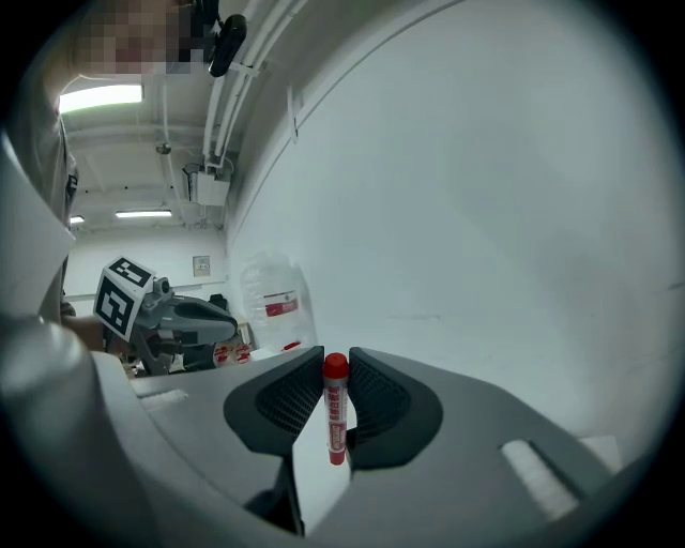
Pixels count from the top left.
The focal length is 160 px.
How far back is point (330, 171) relative to point (436, 198), as seen by the camera?
A: 0.129 metres
B: 0.266 metres
C: 0.185 metres
B
How far does point (361, 346) lie from the point of view of this shot?
A: 0.559 metres
B: 1.167 metres
A
In this image, is point (440, 344) over 0.6 metres away from the camera?
A: Yes
B: No
B
From this vantage point, how far off is point (462, 336)?
A: 0.200 metres
B: 0.314 metres
B
which one is more distant point (458, 347) or point (270, 185)
A: point (458, 347)
B: point (270, 185)
B
How far from point (436, 198) is point (458, 347)?
A: 1.056 metres
B: 0.619 metres
C: 0.363 metres
C
Checking: how far is point (330, 171) from point (462, 336)?
A: 0.718 metres
B: 1.385 metres
A
